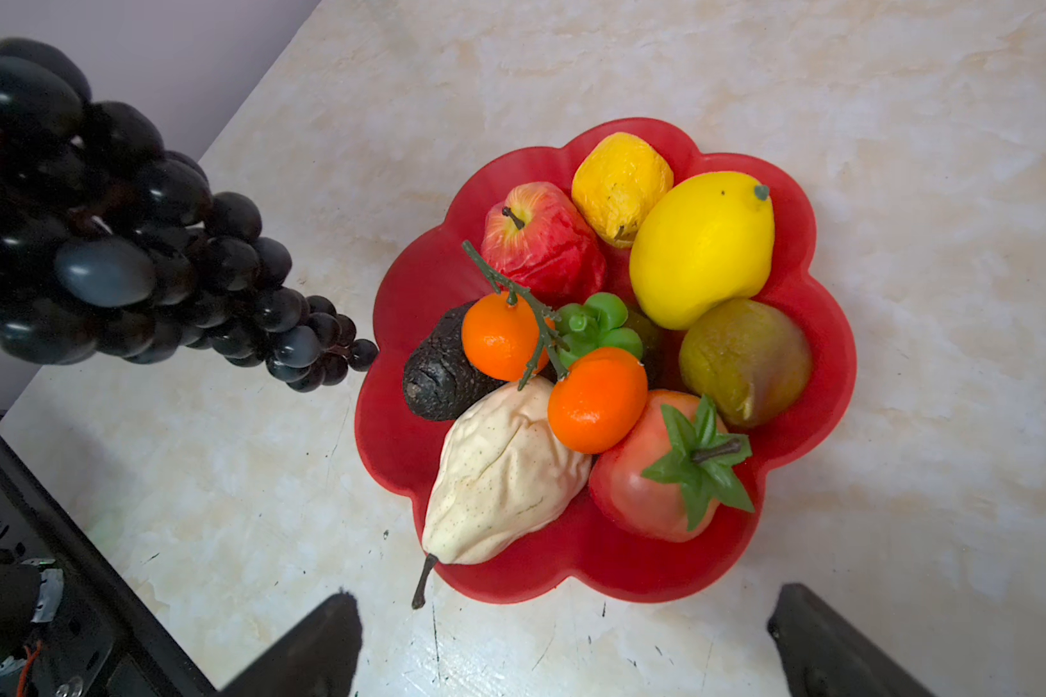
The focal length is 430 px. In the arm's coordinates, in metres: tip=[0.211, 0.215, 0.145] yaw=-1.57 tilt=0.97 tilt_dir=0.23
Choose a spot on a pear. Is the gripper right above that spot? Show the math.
Pear: pixel (501, 479)
Going straight down, the gripper lands at: (654, 610)
Offset right in the image ≈ -0.052 m
Offset up in the image ≈ 0.046 m
Image right, in the arm's axes = (cos(yaw), sin(yaw)) = (cos(-1.57), sin(-1.57)) = (0.001, -1.000)
Image up, in the arm's axes = (-sin(yaw), cos(yaw)) = (1.000, 0.001)
Move = offset right * image right + offset up * image up = -0.052 * (0.001, -1.000) + 0.046 * (1.000, 0.001) = (0.046, 0.052) m
Goal = tip + move = (0.211, 0.215) + (0.046, 0.052) = (0.257, 0.267) m
Length of the move = sqrt(0.046^2 + 0.052^2) = 0.069 m
Lined up (within 0.02 m)? 0.069 >= 0.02, so no
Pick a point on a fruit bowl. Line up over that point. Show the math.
Fruit bowl: pixel (395, 300)
Going straight down, the gripper lands at: (654, 610)
Offset right in the image ≈ -0.143 m
Offset up in the image ≈ 0.161 m
Image right, in the arm's axes = (cos(yaw), sin(yaw)) = (cos(-1.57), sin(-1.57)) = (0.001, -1.000)
Image up, in the arm's axes = (-sin(yaw), cos(yaw)) = (1.000, 0.001)
Move = offset right * image right + offset up * image up = -0.143 * (0.001, -1.000) + 0.161 * (1.000, 0.001) = (0.161, 0.143) m
Goal = tip + move = (0.211, 0.215) + (0.161, 0.143) = (0.372, 0.358) m
Length of the move = sqrt(0.161^2 + 0.143^2) = 0.215 m
Already lined up (within 0.02 m)? 0.215 >= 0.02, so no
